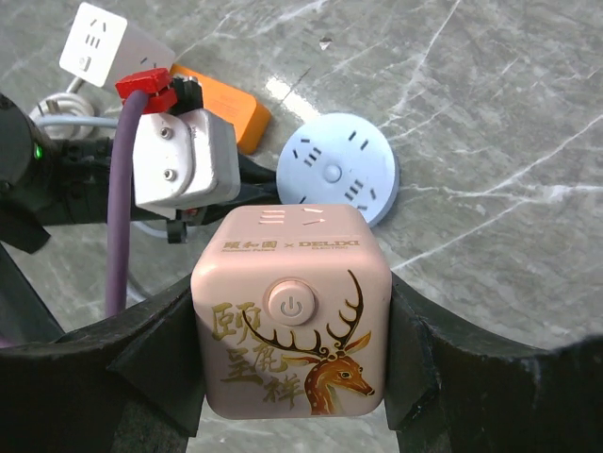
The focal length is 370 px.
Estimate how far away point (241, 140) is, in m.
0.330
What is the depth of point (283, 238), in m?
0.113
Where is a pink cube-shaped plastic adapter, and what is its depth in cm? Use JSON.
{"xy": [290, 310], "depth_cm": 10.1}
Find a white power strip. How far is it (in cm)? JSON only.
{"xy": [98, 38], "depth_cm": 30.3}
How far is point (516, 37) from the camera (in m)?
0.295
